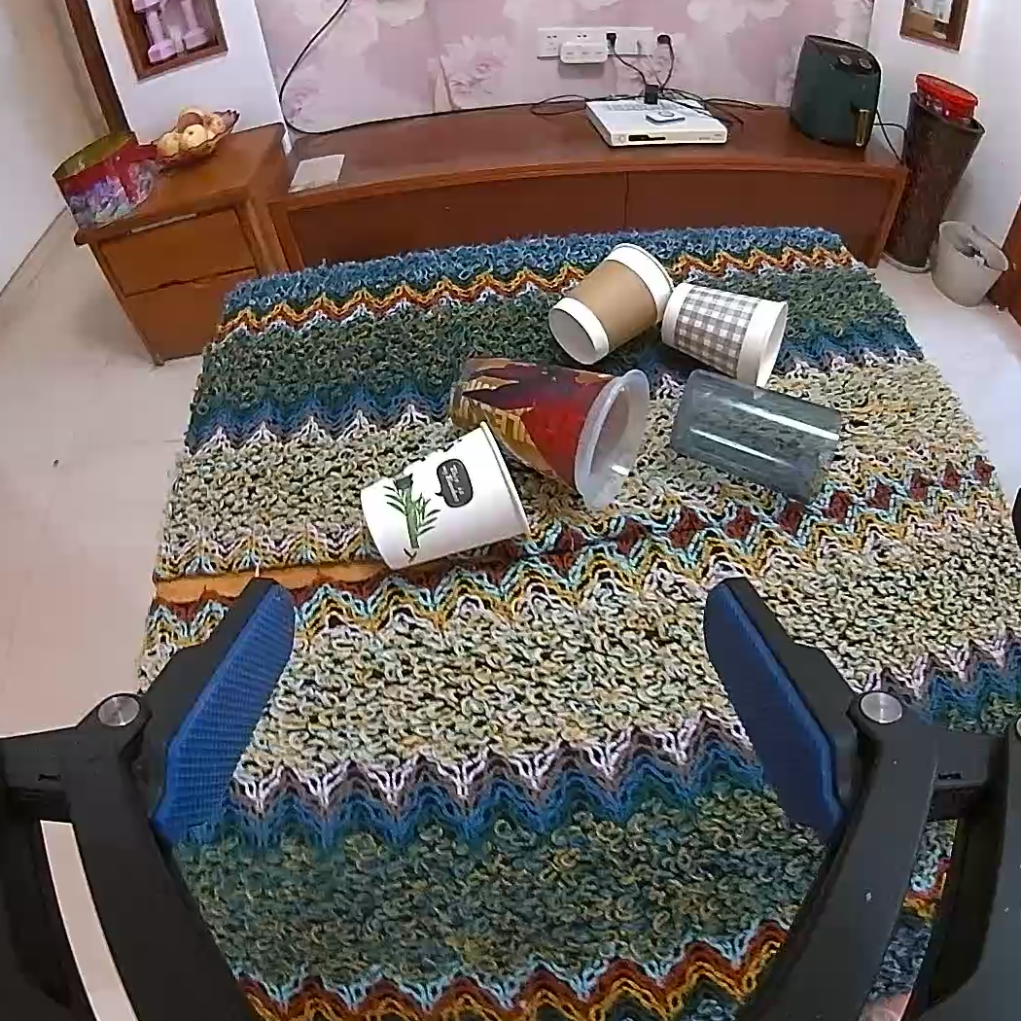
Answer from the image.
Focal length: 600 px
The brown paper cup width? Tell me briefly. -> Something like 6.0 centimetres.
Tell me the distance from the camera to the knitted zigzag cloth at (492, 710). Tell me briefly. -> About 30.9 centimetres.
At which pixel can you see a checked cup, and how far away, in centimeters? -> (725, 331), 40.7 centimetres
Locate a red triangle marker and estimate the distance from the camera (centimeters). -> I can't tell, because I don't see any red triangle marker.
